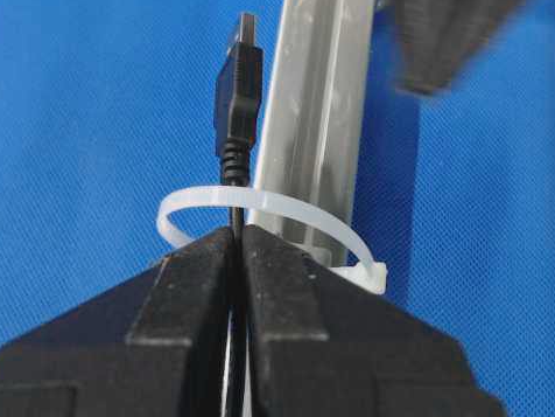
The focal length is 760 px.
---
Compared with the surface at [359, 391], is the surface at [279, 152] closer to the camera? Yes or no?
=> No
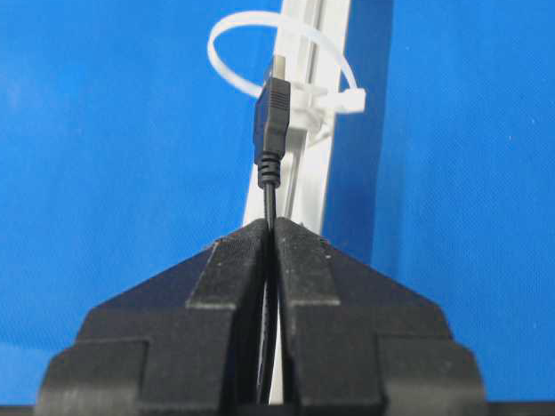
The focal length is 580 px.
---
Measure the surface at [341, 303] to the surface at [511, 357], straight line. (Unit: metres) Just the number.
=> 0.155
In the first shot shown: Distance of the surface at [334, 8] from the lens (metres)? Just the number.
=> 0.251
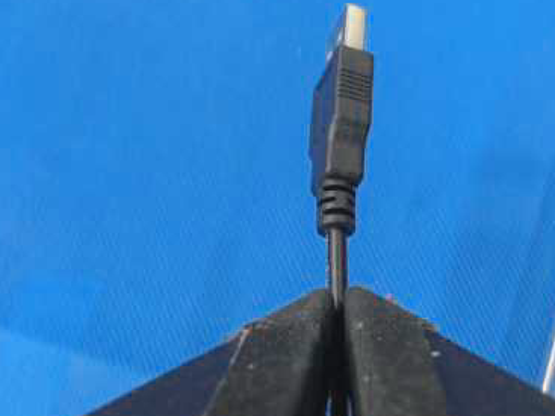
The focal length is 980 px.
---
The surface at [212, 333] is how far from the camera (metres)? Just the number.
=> 0.233
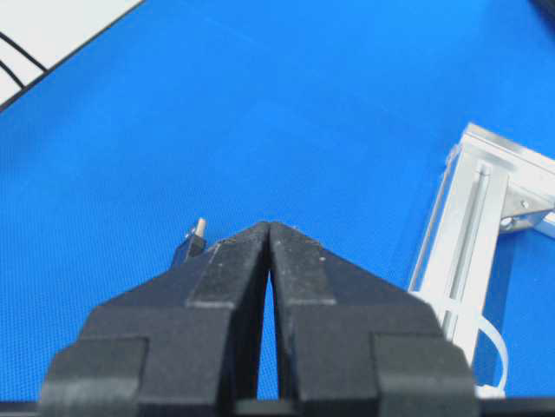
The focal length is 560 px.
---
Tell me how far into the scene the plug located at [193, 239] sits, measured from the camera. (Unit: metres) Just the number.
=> 0.257
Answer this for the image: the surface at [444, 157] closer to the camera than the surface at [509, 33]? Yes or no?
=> Yes
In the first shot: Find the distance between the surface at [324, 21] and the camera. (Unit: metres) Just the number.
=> 0.247
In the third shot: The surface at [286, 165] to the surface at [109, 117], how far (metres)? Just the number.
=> 0.048
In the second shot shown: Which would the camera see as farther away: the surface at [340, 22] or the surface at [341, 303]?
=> surface at [340, 22]
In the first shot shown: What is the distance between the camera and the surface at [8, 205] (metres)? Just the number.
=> 0.243
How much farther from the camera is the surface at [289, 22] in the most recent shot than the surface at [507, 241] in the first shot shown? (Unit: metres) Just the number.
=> 0.160
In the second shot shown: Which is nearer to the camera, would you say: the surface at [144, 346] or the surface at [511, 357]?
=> surface at [144, 346]
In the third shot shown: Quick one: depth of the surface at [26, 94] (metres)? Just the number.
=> 0.263
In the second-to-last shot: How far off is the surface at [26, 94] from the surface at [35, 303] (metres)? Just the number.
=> 0.058
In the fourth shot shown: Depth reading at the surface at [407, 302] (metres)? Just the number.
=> 0.094
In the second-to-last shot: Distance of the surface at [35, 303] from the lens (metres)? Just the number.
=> 0.238
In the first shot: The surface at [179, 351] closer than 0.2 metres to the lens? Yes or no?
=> Yes
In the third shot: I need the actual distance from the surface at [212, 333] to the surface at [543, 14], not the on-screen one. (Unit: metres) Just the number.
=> 0.124
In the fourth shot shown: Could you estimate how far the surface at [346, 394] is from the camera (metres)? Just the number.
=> 0.077
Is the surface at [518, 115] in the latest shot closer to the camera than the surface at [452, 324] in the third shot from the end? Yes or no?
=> No
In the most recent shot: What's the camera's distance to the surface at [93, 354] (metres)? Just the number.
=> 0.079
